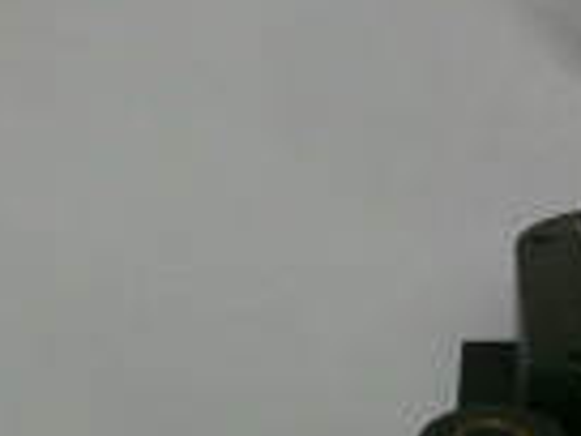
The distance from the camera to the surface at [36, 185] is 16.1 cm.
Relative to the camera, the surface at [36, 241] sits at a depth of 15.7 cm.
Between the surface at [151, 138] and the surface at [220, 279], the distance is 2.8 cm.
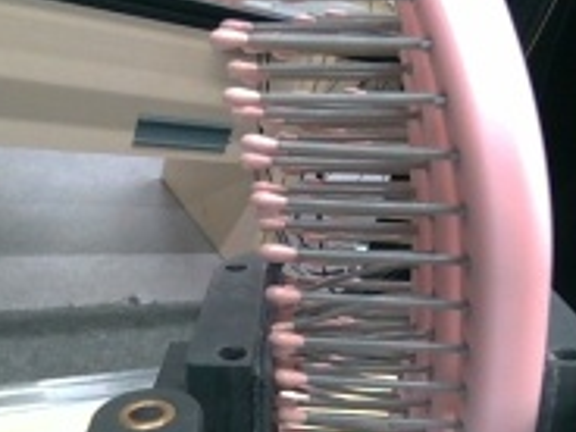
The distance from the camera to the surface at [489, 123] is 7.3 cm.
Relative to the camera, the surface at [571, 217] sits at a depth of 139.6 cm.
Between the surface at [189, 23] and the surface at [502, 324], the distance is 92.7 cm.
